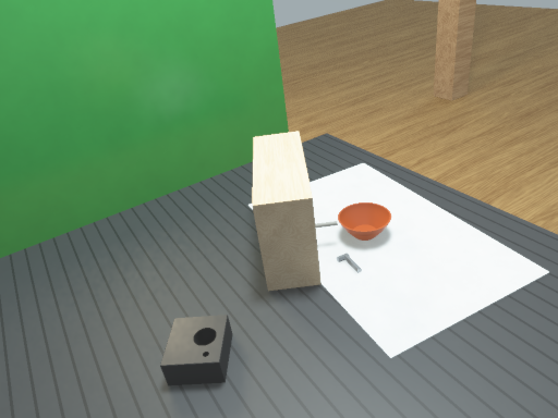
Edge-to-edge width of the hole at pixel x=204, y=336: 0.03 m
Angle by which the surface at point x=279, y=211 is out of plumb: 0°
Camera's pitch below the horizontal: 32°
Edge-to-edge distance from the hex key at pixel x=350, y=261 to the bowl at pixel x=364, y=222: 0.03 m
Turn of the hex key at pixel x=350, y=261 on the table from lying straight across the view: 66°
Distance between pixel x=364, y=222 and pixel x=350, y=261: 0.10 m
